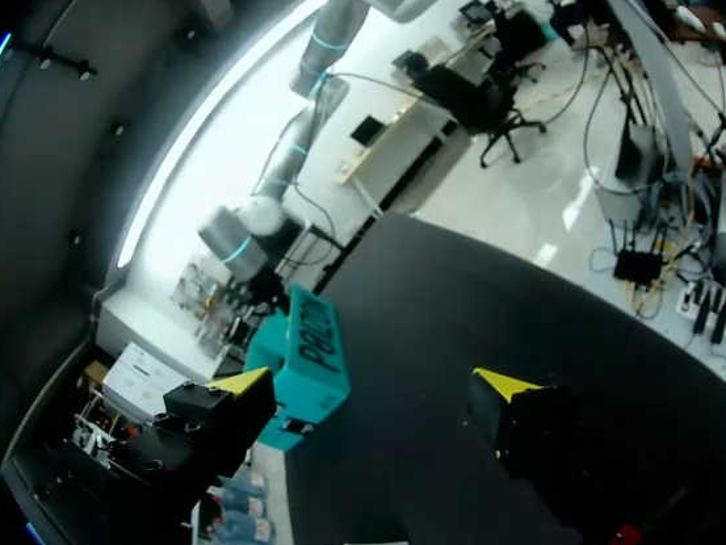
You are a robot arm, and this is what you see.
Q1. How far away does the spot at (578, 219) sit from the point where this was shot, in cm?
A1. 106.5 cm

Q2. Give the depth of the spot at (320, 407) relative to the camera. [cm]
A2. 55.3 cm

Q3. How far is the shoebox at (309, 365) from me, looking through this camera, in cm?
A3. 54.6 cm

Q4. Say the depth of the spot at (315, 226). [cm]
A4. 307.2 cm

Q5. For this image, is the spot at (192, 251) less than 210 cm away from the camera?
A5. no

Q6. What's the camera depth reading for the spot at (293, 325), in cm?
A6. 63.3 cm

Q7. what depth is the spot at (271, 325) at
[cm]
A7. 90.2 cm

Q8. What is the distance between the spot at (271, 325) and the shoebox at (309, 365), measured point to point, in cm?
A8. 41.0 cm

